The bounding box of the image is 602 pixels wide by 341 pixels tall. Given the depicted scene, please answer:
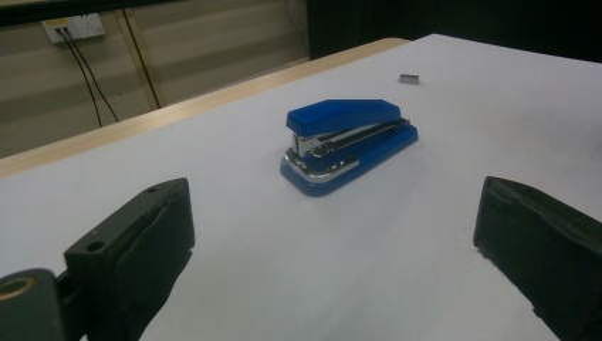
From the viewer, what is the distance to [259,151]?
0.30 meters

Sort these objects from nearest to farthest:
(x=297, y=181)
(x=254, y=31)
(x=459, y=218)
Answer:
1. (x=459, y=218)
2. (x=297, y=181)
3. (x=254, y=31)

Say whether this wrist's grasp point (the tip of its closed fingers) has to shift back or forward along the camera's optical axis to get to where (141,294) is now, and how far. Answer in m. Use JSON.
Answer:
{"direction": "back", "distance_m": 0.047}

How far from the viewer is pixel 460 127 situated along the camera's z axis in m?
0.31

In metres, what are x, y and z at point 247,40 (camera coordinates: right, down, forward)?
(-0.268, -0.651, 1.536)

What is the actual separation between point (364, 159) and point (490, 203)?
182mm

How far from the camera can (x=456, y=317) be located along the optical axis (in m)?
0.16

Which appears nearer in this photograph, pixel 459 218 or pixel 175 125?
pixel 459 218

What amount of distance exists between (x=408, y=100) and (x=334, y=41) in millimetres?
1052

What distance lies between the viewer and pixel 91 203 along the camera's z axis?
0.832 feet

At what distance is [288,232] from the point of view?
218 mm

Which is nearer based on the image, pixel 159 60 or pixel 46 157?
pixel 46 157

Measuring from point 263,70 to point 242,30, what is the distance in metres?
0.23

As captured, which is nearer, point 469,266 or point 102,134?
point 469,266

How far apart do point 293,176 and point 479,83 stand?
0.30 meters

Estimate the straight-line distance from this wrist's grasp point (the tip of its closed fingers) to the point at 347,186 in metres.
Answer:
0.14

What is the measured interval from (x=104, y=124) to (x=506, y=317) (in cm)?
144.8

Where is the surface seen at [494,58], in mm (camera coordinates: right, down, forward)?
(290, -168, 459)

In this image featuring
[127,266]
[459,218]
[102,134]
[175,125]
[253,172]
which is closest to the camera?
[127,266]

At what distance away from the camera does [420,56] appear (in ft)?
1.59

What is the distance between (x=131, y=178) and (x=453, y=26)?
95.8cm

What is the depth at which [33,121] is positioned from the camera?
1.10m

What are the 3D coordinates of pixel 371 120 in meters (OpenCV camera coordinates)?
(0.059, -0.043, 0.262)

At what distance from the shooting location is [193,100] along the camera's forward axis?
1.497 ft

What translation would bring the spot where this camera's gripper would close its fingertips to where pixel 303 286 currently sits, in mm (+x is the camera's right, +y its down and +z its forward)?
(-9, 61, 70)

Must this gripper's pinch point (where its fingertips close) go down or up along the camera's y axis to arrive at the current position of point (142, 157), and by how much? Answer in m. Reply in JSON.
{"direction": "up", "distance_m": 0.021}

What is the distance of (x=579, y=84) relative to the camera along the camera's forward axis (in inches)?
14.76
